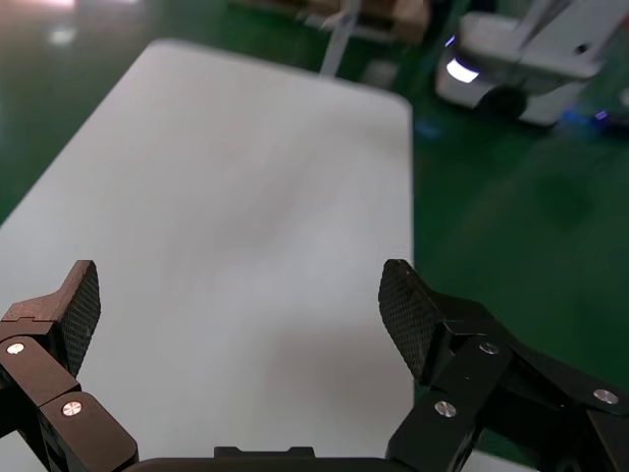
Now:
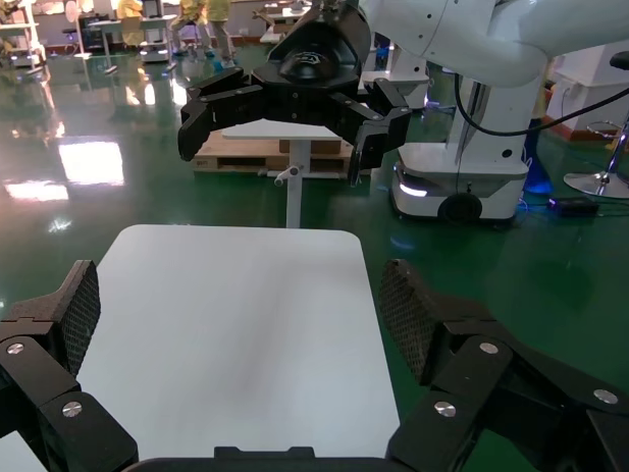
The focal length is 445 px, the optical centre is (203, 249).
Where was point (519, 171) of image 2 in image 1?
[585, 73]
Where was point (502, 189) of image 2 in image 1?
[556, 90]
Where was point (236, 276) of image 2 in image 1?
[269, 124]
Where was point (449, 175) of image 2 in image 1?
[506, 63]
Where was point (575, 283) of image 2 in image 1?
[585, 205]
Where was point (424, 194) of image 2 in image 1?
[470, 79]
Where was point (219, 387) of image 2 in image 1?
[237, 235]
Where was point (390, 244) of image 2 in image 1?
[417, 129]
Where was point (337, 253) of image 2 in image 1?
[382, 120]
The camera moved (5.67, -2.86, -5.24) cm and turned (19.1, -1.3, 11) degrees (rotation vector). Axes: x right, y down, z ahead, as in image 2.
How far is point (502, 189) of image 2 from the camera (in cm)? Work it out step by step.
Same point in image 1: (556, 90)
Lens distortion: small
With the camera's turn undone = (556, 90) rotated by (-19.1, 1.3, -11) degrees = (522, 183)
Disparity in x = 522 - 502 = 20 px
Pixels from centre = 522 - 203 = 319 px
Depth = (focal length × move right - pixels from centre × move ahead) / disparity = (445 × 5.67 - 319 × (-5.24)) / 20 = (2523.15 - (-1671.56)) / 20 = 4194.71 / 20 = 209.7 cm
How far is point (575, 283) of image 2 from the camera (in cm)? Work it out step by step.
Same point in image 1: (585, 205)
Lens distortion: small
With the camera's turn undone = (585, 205) rotated by (-19.1, 1.3, -11) degrees = (600, 279)
Disparity in x = 600 - 575 = 25 px
Pixels from centre = 600 - 203 = 397 px
Depth = (focal length × move right - pixels from centre × move ahead) / disparity = (445 × 5.67 - 397 × (-5.24)) / 25 = (2523.15 - (-2080.28)) / 25 = 4603.43 / 25 = 184.1 cm
